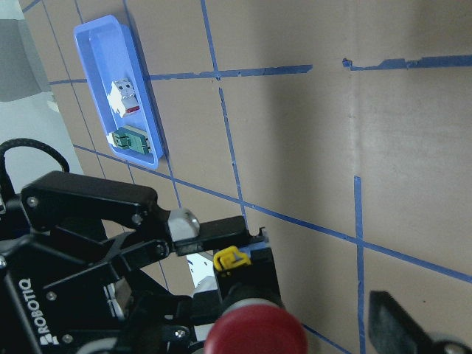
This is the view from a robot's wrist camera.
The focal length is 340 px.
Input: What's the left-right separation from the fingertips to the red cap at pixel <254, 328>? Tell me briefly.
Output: Best guess: 0.005m to the left.
